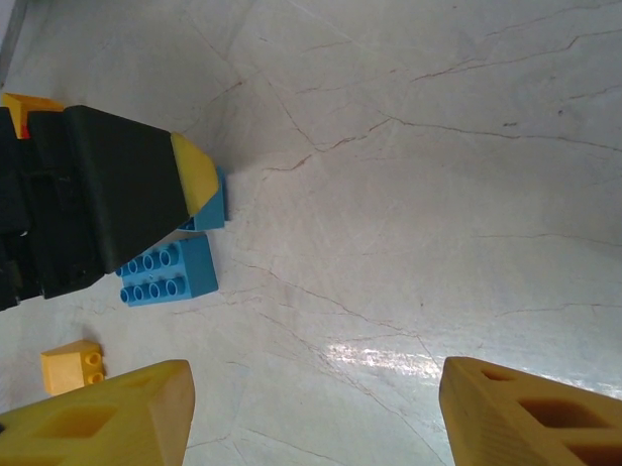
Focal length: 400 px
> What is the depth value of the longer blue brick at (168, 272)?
~21.5 centimetres.
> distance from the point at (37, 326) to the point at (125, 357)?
~15.2 centimetres.
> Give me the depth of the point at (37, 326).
~37.5 centimetres.
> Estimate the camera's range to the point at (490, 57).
~13.1 centimetres.
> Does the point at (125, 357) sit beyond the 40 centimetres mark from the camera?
No.
